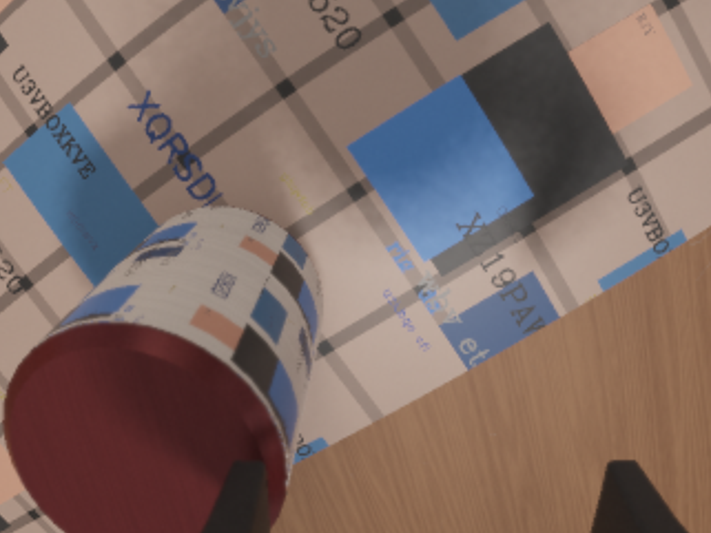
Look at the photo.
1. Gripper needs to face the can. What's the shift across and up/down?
Left by 5.9 cm; up by 2.5 cm
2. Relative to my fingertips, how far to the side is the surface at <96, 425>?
Left by 7.8 cm
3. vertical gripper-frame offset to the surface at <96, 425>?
Up by 1.3 cm
